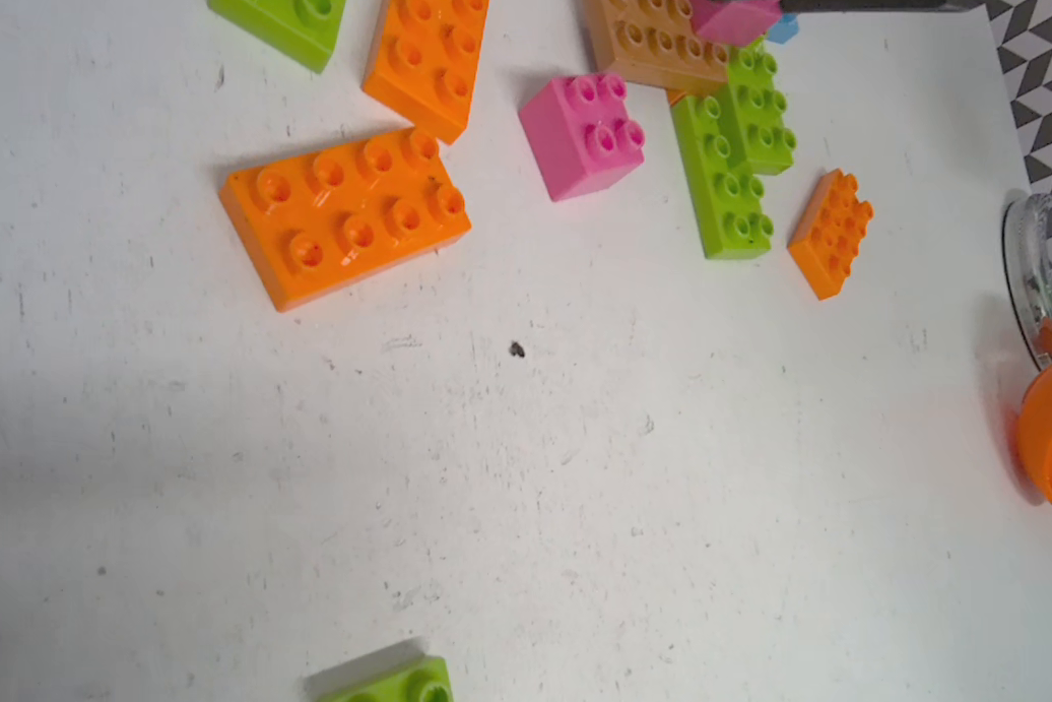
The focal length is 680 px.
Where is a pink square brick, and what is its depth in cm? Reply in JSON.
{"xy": [587, 141], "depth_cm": 22.5}
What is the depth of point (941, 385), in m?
0.390
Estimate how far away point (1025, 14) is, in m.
0.614
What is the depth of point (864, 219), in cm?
34.6
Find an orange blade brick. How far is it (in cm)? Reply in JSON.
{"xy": [343, 209], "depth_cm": 18.3}
